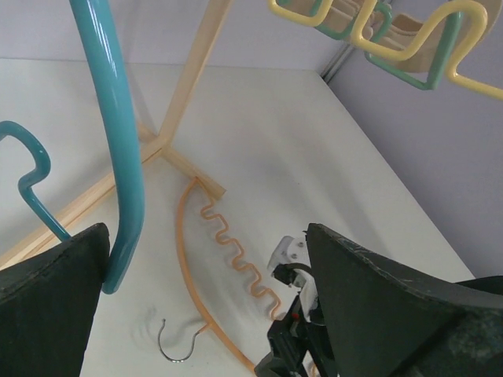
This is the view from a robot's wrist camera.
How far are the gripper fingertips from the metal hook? 335 mm.
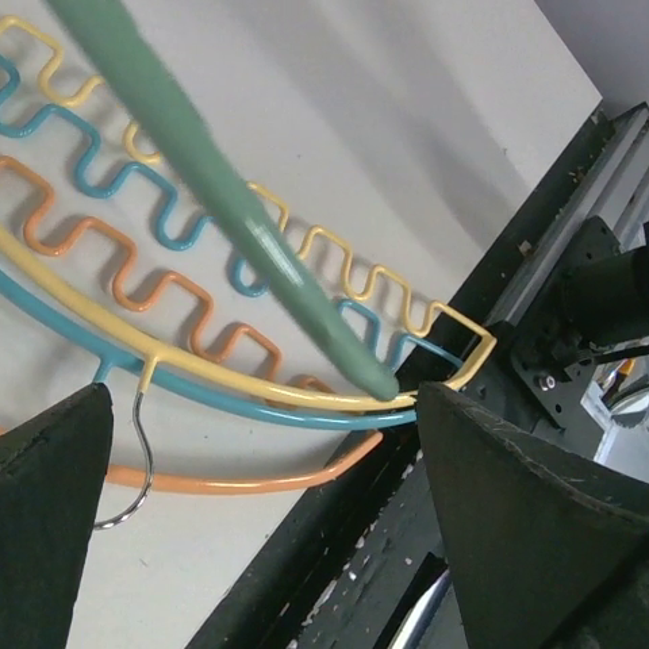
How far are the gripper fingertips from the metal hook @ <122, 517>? 144 mm.
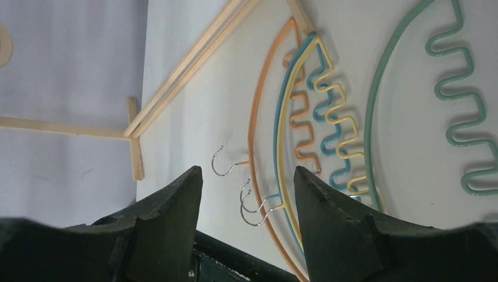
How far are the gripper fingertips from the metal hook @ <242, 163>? 292 mm.
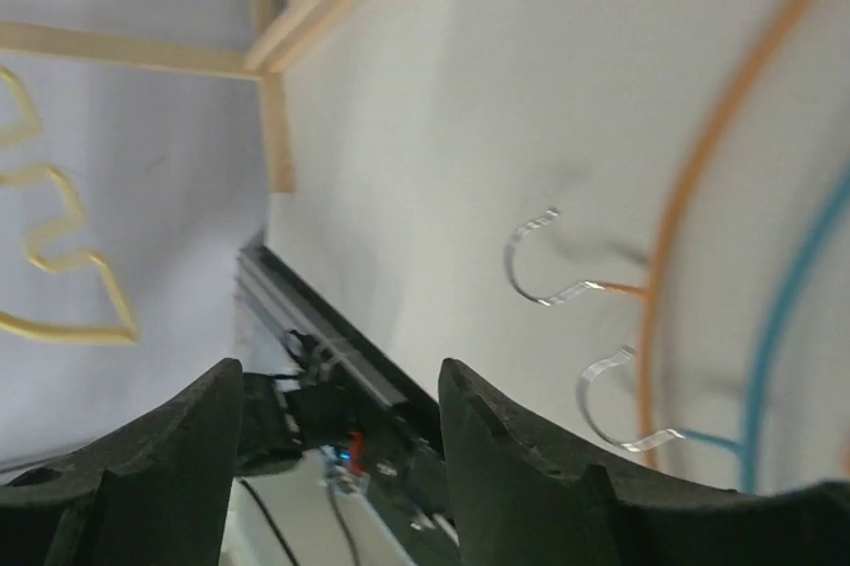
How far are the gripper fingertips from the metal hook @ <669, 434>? 218 mm.
